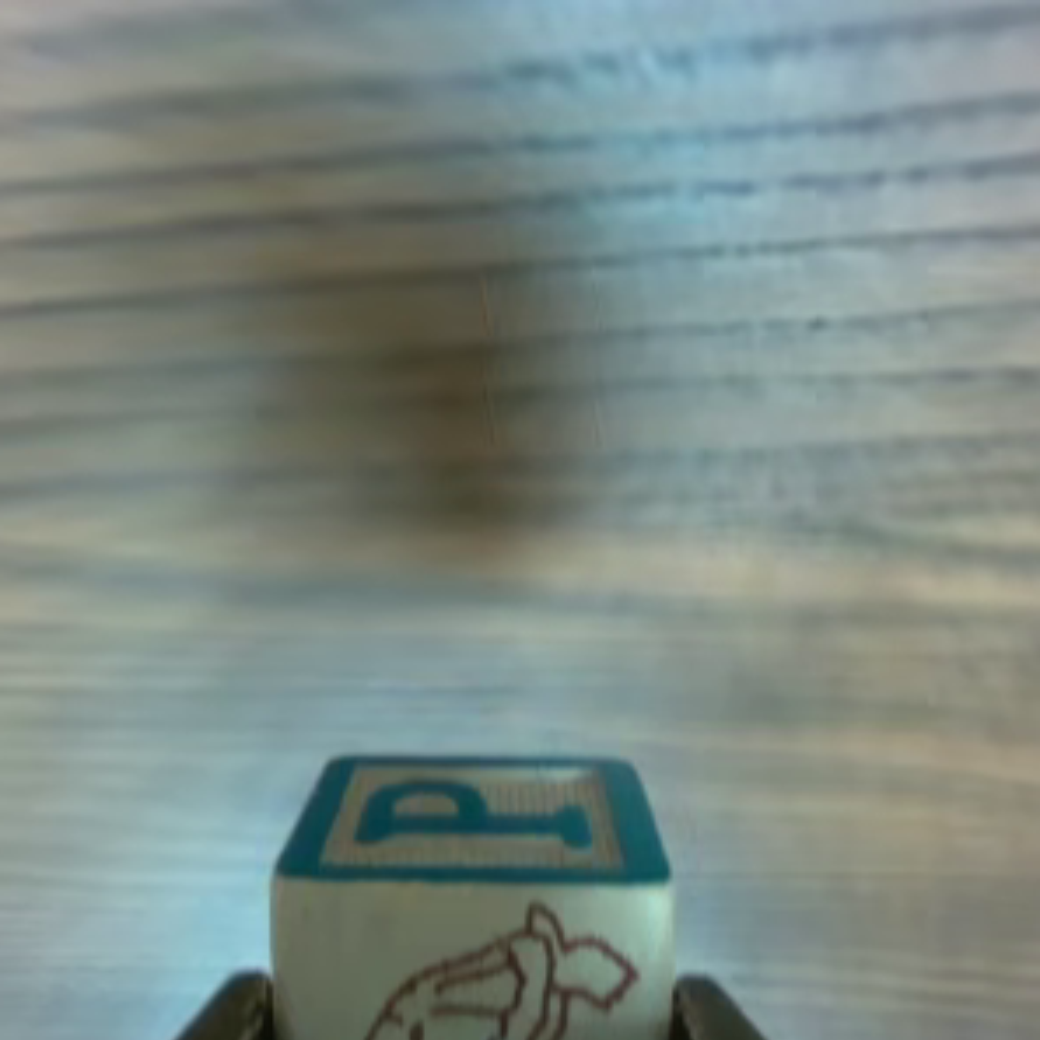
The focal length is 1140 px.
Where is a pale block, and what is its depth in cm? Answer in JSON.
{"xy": [474, 894], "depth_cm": 8.6}
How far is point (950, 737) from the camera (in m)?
0.156
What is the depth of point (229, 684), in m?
0.152
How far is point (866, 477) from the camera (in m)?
0.145
